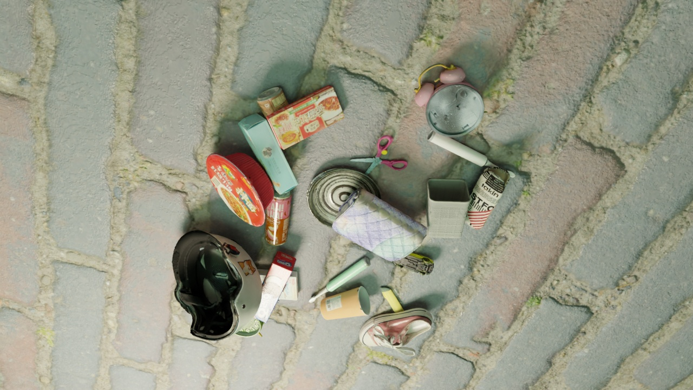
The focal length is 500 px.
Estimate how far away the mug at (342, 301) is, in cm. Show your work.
Opposite edges: (321, 313), (369, 298)
Physical size across the line of sight ≈ 13.7 cm
Size in pixels = √((369 − 321)² + (313 − 298)²) = 50 px
Depth = focal length × physical size / size in pixels = 500 × 13.7 / 50 = 137.0 cm
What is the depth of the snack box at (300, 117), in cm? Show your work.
Opposite edges: (273, 134), (339, 100)
Physical size across the line of sight ≈ 15.4 cm
Size in pixels = √((339 − 273)² + (134 − 100)²) = 74 px
Depth = focal length × physical size / size in pixels = 500 × 15.4 / 74 = 104.1 cm
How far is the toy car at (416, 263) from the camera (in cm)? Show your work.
Opposite edges: (395, 261), (430, 273)
Physical size across the line of sight ≈ 9.4 cm
Size in pixels = √((430 − 395)² + (273 − 261)²) = 37 px
Depth = focal length × physical size / size in pixels = 500 × 9.4 / 37 = 127.0 cm
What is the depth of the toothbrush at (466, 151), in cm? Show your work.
Opposite edges: (429, 134), (514, 176)
Physical size across the line of sight ≈ 21.1 cm
Size in pixels = √((514 − 429)² + (176 − 134)²) = 95 px
Depth = focal length × physical size / size in pixels = 500 × 21.1 / 95 = 111.1 cm
